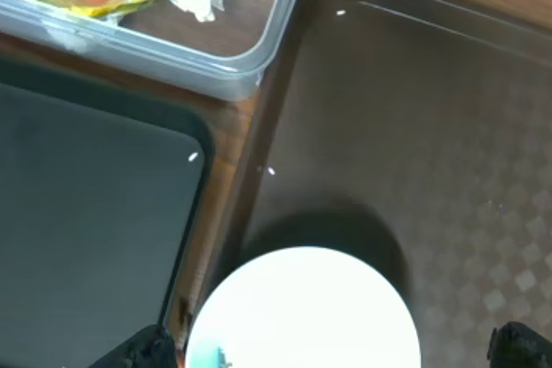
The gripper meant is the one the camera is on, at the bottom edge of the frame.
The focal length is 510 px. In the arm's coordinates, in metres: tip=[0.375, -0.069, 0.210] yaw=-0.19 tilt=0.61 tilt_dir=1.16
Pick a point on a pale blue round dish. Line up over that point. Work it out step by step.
Pale blue round dish: at (261, 267)
Where the gripper would land: (275, 277)
Error right in the image ≈ -0.009 m
Error up in the image ≈ 0.006 m
Image right, in the arm's axes = (cos(yaw), sin(yaw)) = (cos(-0.19), sin(-0.19)) = (0.982, -0.189)
Image up, in the arm's axes = (-sin(yaw), cos(yaw)) = (0.189, 0.982)
Move = error right × image right + error up × image up = -0.009 × (0.982, -0.189) + 0.006 × (0.189, 0.982) = (-0.008, 0.008) m
New position = tip + move = (0.375, -0.069) + (-0.008, 0.008) = (0.367, -0.061) m
Length of the move = √((-0.008)² + 0.008²) = 0.011 m
Lined up to begin with (within 0.02 m)? 0.011 < 0.02, so yes
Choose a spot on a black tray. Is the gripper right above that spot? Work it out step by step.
Black tray: at (476, 153)
Where the gripper would land: (275, 277)
Error right in the image ≈ 0.130 m
Error up in the image ≈ 0.078 m
Image right, in the arm's axes = (cos(yaw), sin(yaw)) = (cos(-0.19), sin(-0.19)) = (0.982, -0.189)
Image up, in the arm's axes = (-sin(yaw), cos(yaw)) = (0.189, 0.982)
Move = error right × image right + error up × image up = 0.130 × (0.982, -0.189) + 0.078 × (0.189, 0.982) = (0.142, 0.052) m
New position = tip + move = (0.375, -0.069) + (0.142, 0.052) = (0.517, -0.017) m
Length of the move = √(0.142² + 0.052²) = 0.151 m
Lined up (within 0.02 m)? 0.151 ≥ 0.02, so no
